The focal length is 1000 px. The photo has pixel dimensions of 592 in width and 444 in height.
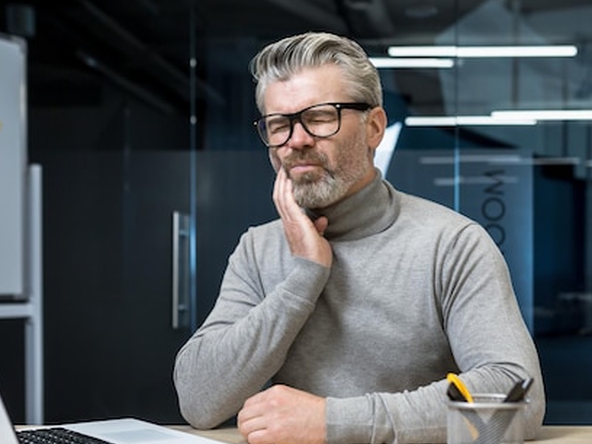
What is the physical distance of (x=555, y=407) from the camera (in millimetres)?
3863

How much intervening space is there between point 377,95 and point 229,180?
6.95 ft

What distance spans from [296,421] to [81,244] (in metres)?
2.71

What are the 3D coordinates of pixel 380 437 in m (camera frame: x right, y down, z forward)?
(0.12, 0.30, 1.41)

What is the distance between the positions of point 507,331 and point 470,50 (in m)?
2.47

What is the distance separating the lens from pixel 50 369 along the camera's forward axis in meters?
3.96

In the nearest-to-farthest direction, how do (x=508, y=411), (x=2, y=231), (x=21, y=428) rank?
1. (x=508, y=411)
2. (x=21, y=428)
3. (x=2, y=231)

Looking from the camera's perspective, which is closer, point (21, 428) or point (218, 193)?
point (21, 428)

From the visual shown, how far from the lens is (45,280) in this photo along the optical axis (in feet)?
13.0

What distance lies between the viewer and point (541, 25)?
3871 mm

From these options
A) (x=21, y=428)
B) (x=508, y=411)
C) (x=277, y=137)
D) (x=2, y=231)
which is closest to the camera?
(x=508, y=411)

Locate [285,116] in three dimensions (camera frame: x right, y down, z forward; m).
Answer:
(-0.02, -0.18, 1.73)

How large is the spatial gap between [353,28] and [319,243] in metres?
2.33

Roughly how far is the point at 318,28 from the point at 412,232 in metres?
2.26

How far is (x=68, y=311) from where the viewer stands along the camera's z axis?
3962 mm

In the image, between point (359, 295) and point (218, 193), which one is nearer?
point (359, 295)

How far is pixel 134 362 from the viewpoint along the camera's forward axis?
395 centimetres

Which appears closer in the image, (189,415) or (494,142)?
(189,415)

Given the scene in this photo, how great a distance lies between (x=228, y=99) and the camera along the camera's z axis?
153 inches

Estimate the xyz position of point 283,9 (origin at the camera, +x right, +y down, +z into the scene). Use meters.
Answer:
(-0.05, -0.83, 3.89)

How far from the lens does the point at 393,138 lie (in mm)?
3870

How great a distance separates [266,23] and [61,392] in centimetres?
166

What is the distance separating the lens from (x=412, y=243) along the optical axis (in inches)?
69.4
